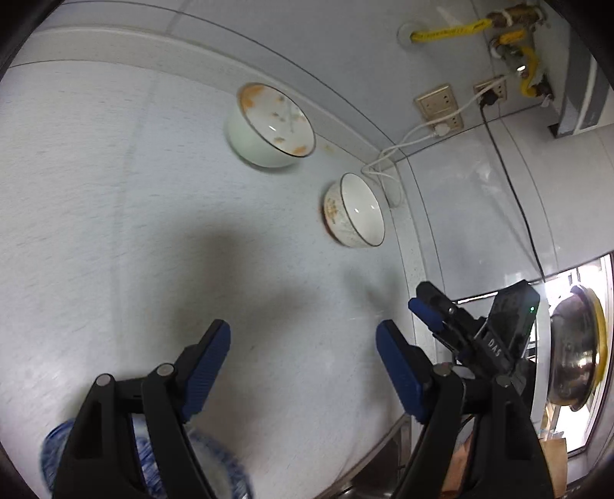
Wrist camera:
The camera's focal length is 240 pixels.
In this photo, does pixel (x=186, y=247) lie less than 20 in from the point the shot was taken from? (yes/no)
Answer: Yes
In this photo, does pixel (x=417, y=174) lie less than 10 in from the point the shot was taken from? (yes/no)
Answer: No
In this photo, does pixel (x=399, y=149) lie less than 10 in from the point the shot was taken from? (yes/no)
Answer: No
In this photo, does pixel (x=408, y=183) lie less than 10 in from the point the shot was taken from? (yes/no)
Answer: No
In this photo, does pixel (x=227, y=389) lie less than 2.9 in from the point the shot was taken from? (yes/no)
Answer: No
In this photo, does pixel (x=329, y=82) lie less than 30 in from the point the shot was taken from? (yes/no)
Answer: Yes
